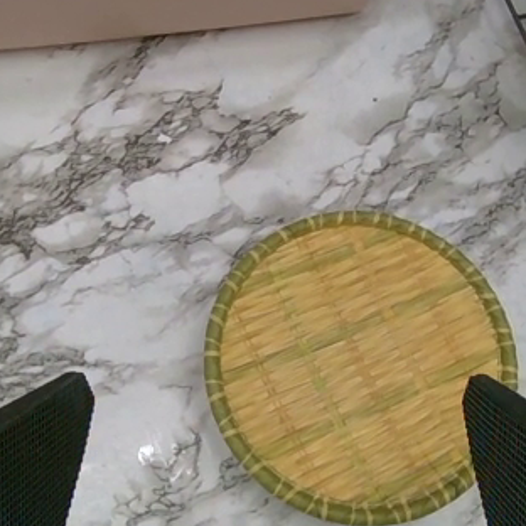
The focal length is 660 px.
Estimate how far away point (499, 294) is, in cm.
41.7
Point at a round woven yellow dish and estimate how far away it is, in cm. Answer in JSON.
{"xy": [351, 331], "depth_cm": 38.6}
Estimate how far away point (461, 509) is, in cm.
37.5
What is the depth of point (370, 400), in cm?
37.7
